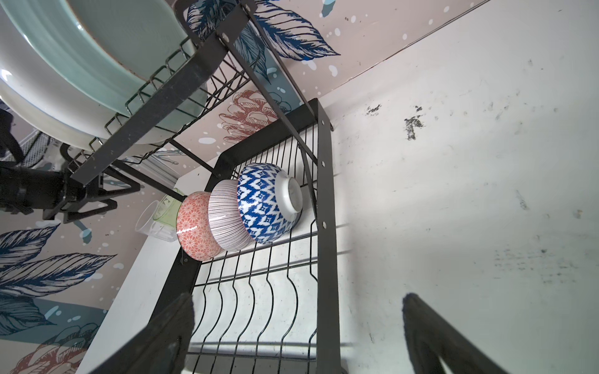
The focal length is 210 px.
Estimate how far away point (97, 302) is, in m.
0.613
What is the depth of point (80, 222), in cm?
62.9
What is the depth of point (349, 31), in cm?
46.7
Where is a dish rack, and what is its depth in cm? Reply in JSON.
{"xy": [256, 289], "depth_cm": 30.6}
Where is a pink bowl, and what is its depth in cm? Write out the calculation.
Position in the image: (200, 246)
Edges: (189, 195), (204, 260)
Span in the image = √((204 - 189)² + (260 - 195)²) = 67 px
True span ≈ 10.6 cm
Distance from the camera = focal length · true span / span in the image = 210 · 10.6 / 67 = 33.2 cm
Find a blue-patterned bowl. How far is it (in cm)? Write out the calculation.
Position in the image: (269, 192)
Edges: (238, 204), (302, 201)
Span in the image = √((302 - 238)² + (204 - 201)²) = 64 px
True span ≈ 9.0 cm
Distance from the camera = focal length · true span / span in the image = 210 · 9.0 / 64 = 29.5 cm
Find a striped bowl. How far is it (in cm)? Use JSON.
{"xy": [229, 232], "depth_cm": 30.3}
